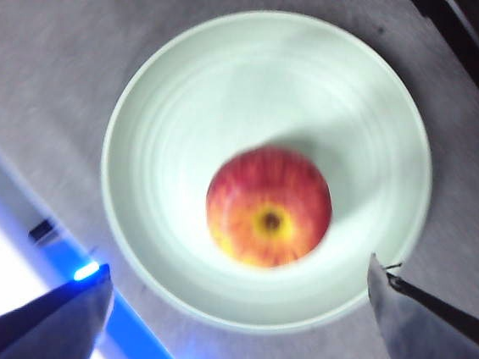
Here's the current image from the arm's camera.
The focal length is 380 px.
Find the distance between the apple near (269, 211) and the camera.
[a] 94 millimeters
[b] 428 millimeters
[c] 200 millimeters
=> [c]
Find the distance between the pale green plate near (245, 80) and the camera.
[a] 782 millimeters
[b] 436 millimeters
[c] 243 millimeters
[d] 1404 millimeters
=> [c]
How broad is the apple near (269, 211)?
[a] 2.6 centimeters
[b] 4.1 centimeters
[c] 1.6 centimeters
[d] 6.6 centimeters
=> [d]
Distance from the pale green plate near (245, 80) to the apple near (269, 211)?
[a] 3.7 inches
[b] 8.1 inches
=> [a]
